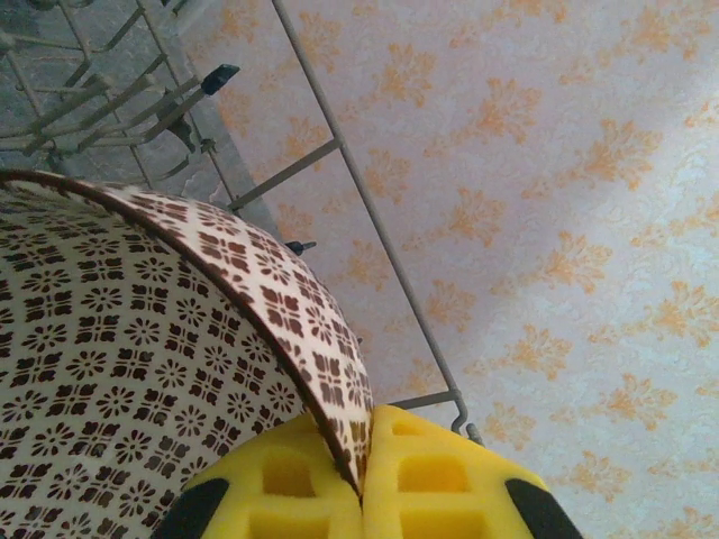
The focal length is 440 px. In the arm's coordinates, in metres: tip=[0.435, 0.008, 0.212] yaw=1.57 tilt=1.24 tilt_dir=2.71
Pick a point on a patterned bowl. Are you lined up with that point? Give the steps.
Patterned bowl: at (165, 331)
Spot straight below the gripper: (204, 462)
Offset right in the picture ~ -0.023 m
Offset up in the picture ~ 0.031 m
Picture right, in the arm's axes = (cos(yaw), sin(yaw)) = (cos(1.57), sin(1.57)) = (0.001, 1.000)
Picture up, in the arm's axes = (-sin(yaw), cos(yaw)) = (-1.000, 0.001)
Move = offset right * picture right + offset up * picture up = -0.023 * (0.001, 1.000) + 0.031 * (-1.000, 0.001) = (-0.031, -0.023) m
Target = tip + move = (0.435, 0.008) + (-0.031, -0.023) = (0.404, -0.015) m
Length of the move = sqrt((-0.031)**2 + (-0.023)**2) = 0.039 m
Lined up (within 0.02 m)? 0.039 >= 0.02, so no
